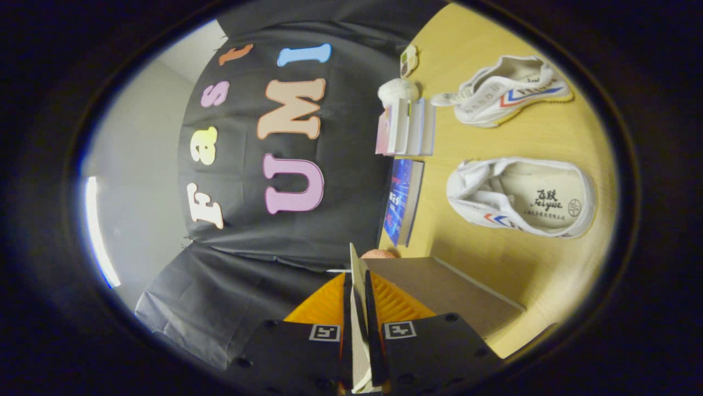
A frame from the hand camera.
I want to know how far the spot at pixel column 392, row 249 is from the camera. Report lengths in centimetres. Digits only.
58.8
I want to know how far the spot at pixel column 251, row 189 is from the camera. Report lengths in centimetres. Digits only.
84.1
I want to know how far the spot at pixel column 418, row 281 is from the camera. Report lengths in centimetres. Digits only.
21.3
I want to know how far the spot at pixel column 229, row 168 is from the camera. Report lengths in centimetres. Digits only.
80.6
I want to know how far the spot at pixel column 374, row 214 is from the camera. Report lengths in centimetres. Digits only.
88.2
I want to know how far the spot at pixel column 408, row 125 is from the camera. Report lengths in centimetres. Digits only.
39.8
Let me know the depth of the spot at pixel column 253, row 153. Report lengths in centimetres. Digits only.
79.0
